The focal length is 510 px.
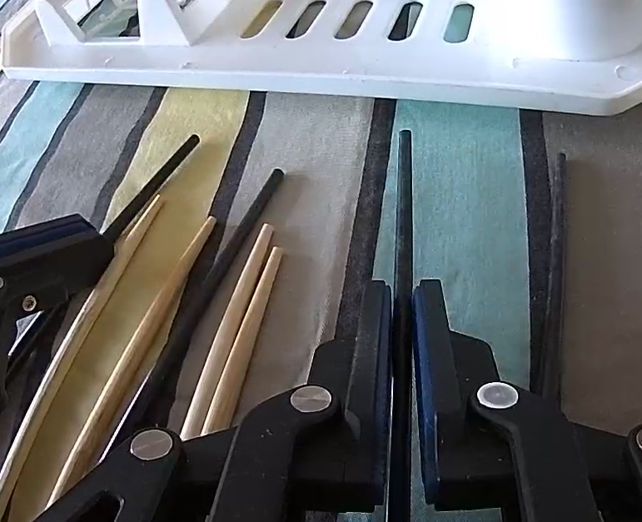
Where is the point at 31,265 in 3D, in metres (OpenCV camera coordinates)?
(-0.088, 0.005, 0.139)

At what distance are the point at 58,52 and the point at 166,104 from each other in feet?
0.300

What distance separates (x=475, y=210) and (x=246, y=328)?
0.075 metres

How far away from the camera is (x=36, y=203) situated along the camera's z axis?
0.651ft

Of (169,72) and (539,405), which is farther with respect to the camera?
(169,72)

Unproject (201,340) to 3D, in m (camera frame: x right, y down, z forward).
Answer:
(-0.036, 0.024, 0.149)

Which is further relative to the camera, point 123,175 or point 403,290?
point 123,175

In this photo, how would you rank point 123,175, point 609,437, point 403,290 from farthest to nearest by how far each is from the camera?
point 123,175 > point 403,290 > point 609,437

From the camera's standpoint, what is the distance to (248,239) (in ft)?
0.535

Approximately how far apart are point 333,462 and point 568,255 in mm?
97

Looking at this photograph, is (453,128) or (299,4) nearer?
(453,128)

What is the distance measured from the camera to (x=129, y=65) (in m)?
0.212

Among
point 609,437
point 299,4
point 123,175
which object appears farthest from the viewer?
point 299,4

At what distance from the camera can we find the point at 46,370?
154mm

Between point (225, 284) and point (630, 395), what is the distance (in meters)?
0.119

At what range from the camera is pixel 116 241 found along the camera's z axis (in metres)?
0.174

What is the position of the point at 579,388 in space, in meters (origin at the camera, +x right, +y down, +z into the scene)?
(0.063, 0.035, 0.116)

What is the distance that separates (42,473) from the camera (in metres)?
0.136

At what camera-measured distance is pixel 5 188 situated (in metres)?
0.210

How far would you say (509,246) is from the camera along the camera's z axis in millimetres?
140

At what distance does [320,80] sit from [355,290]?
79 mm

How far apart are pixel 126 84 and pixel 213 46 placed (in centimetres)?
5.1

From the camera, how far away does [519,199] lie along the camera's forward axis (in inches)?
5.78
